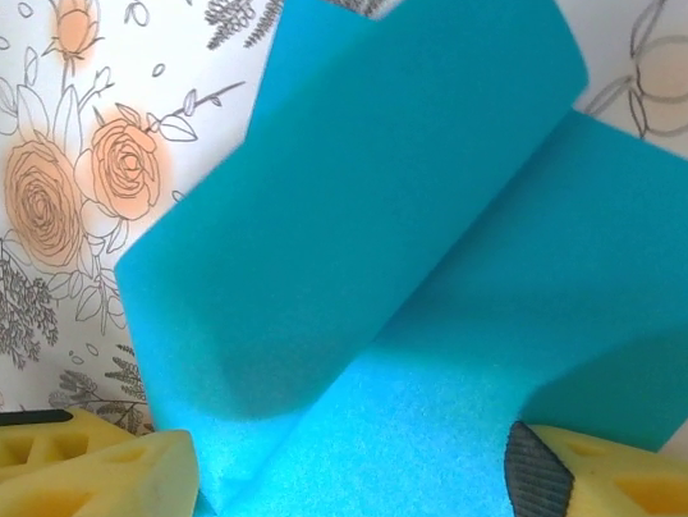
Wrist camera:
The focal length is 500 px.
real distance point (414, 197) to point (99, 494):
66 millimeters.
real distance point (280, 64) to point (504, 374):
75 millimeters.
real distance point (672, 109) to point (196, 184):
96 millimeters.
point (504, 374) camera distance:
92 millimeters.
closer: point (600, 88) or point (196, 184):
Point (600, 88).
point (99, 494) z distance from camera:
67 millimeters.
